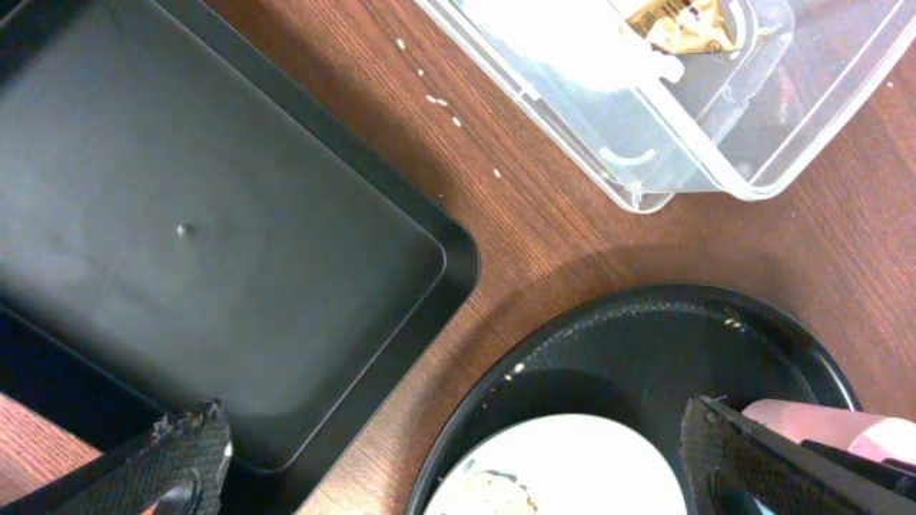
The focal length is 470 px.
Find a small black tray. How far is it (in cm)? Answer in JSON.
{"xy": [236, 269], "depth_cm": 25.3}
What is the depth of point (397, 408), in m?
0.278
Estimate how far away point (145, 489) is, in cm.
7.1
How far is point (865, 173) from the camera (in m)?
0.362
